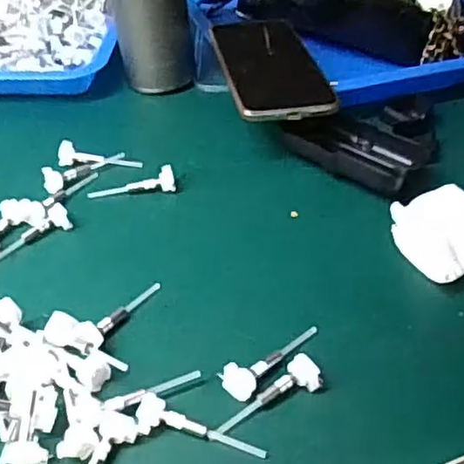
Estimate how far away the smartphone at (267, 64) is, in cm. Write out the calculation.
Edges: (210, 29), (337, 109)
Real span across the line of sight ≈ 12.6 cm
Apparent span = sqrt((337 - 210)^2 + (109 - 29)^2) = 150 px
Focal length ≈ 640 px
Distance from the camera = focal length * real span / apparent span = 640 * 12.6 / 150 = 53.8 cm
